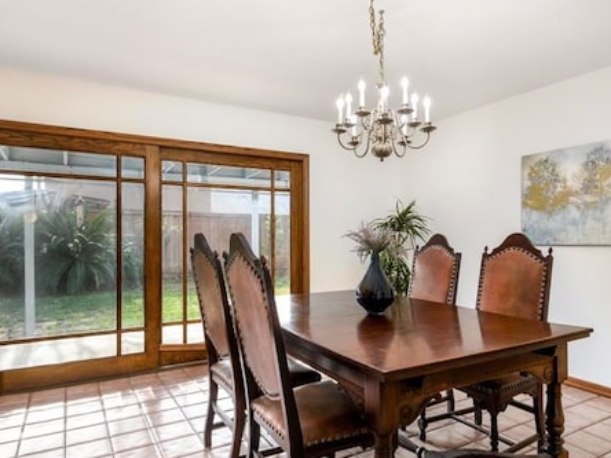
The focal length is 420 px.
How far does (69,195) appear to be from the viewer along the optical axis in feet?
11.0

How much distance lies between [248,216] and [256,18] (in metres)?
2.04

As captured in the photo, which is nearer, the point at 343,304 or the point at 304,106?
the point at 343,304

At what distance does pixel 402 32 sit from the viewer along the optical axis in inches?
96.0

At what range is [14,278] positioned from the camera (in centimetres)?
316

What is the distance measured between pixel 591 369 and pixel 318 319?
239cm

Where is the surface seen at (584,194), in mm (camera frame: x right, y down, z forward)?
(2077, -258, 3042)

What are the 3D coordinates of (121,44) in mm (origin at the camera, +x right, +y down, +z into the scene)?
(-1154, -1166, 2671)

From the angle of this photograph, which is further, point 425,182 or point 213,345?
point 425,182

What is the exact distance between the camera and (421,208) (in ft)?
14.9

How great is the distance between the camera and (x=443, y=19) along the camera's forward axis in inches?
90.3

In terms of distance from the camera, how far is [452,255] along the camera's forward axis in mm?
2658

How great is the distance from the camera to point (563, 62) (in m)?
2.86

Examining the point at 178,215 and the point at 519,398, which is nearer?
the point at 519,398

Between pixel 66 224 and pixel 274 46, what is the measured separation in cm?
211

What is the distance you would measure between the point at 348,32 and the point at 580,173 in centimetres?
205

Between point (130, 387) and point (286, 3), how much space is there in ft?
9.38

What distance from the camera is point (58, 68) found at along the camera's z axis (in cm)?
306

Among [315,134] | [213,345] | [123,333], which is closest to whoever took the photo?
[213,345]

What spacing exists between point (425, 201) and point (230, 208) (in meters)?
2.08

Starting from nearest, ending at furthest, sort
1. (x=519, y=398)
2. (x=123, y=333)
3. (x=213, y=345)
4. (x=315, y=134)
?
1. (x=213, y=345)
2. (x=519, y=398)
3. (x=123, y=333)
4. (x=315, y=134)

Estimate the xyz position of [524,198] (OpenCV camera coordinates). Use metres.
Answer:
(1.86, -0.26, 3.47)

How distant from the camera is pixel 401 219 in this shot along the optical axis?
169 inches
